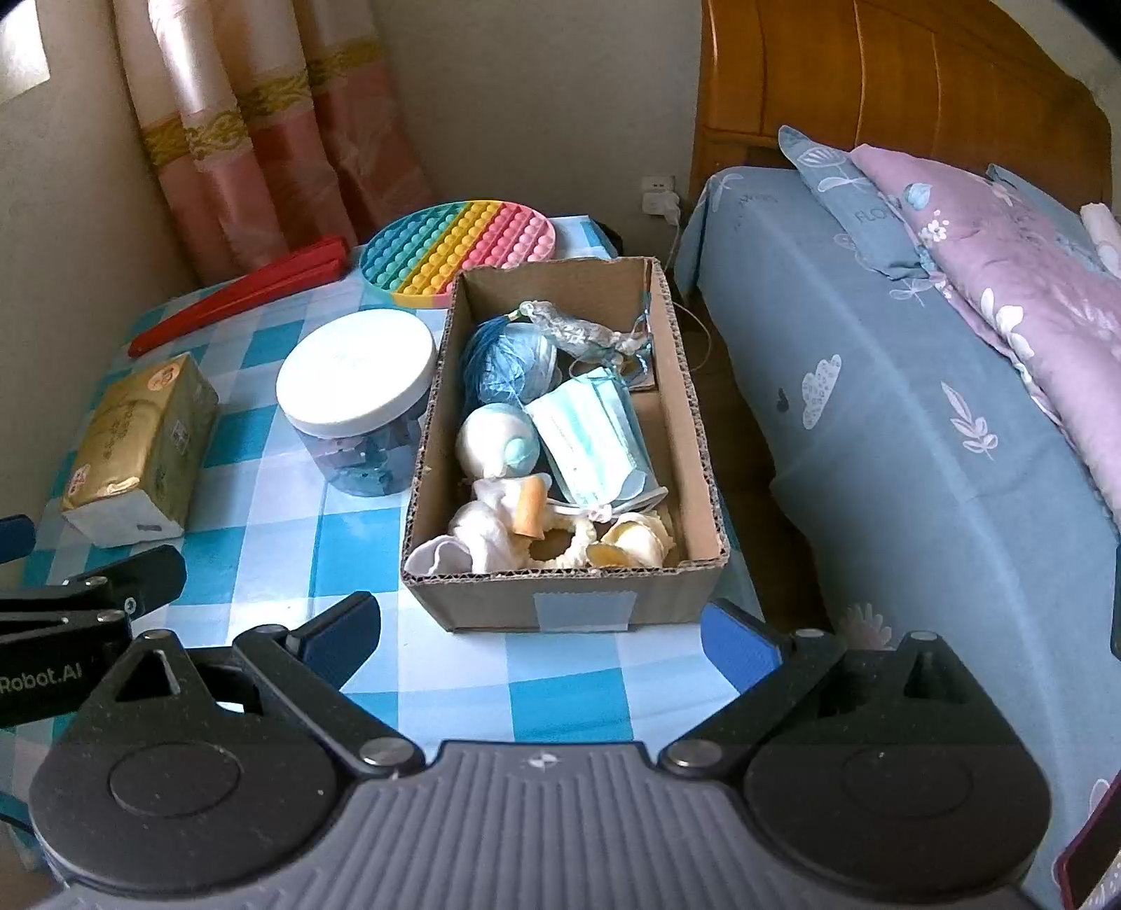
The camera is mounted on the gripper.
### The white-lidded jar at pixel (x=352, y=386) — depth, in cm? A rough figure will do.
27 cm

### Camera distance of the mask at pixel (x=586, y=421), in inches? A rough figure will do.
11 in

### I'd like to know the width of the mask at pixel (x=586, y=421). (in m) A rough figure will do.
0.05 m

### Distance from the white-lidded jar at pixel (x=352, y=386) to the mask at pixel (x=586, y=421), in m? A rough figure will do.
0.13 m

